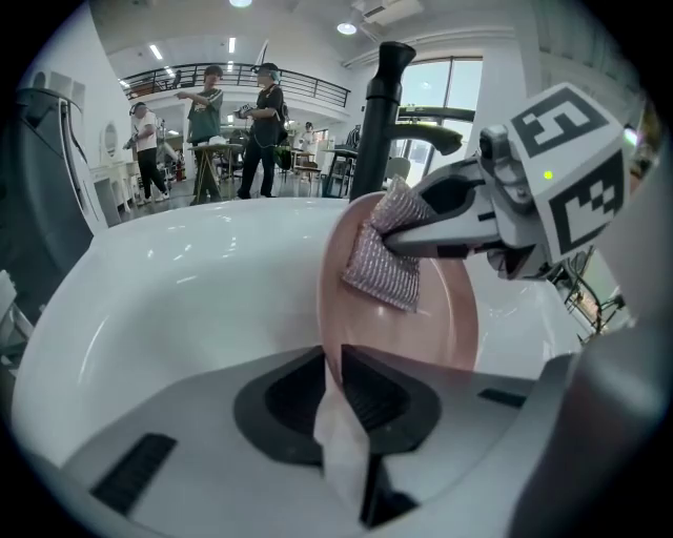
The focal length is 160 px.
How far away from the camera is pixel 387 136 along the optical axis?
140mm

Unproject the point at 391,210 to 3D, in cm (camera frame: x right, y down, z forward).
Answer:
(5.1, -5.2, 13.2)

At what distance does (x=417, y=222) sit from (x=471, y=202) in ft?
0.152

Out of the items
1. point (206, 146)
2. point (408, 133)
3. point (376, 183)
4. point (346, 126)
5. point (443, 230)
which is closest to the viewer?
point (443, 230)

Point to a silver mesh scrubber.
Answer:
(381,268)

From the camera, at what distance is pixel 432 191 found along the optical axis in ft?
0.419

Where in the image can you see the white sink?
(178,305)

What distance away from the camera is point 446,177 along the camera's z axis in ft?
0.376

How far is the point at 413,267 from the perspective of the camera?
0.161 m

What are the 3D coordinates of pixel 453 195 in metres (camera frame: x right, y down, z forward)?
(0.113, -0.069, 0.121)

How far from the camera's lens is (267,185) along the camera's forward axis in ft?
5.620

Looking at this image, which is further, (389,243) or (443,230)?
(389,243)

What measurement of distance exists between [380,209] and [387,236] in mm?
27

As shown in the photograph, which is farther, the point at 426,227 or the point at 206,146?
the point at 206,146

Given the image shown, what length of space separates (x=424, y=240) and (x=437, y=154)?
4.773 meters

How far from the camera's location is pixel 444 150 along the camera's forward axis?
11.2 cm

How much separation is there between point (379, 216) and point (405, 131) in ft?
0.334

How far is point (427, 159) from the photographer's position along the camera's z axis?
326.2cm

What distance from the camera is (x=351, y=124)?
445.2 centimetres

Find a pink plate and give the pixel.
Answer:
(406,315)
